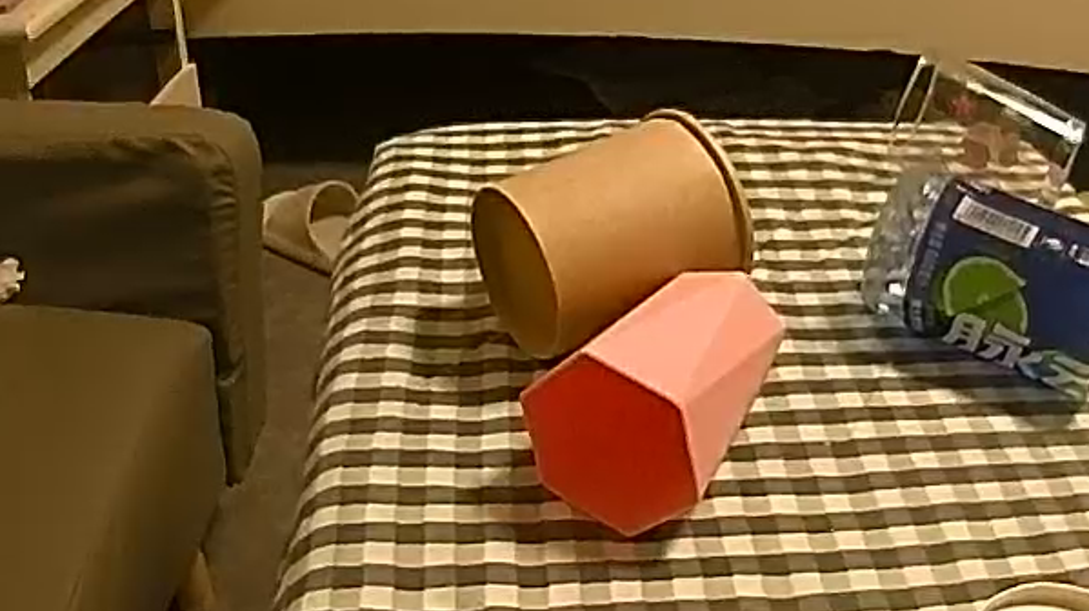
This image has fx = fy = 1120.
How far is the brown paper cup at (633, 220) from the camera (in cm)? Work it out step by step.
Actual size ≈ 11.1 cm
Endpoints: (486, 287), (733, 175)
Size in the image = √((733 - 486)² + (287 - 175)²) = 271 px
Distance = focal length · actual size / size in the image = 1120 · 11.1 / 271 = 45.9 cm
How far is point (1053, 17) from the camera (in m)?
1.43
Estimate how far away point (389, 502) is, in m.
0.39
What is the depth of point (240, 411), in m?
0.93
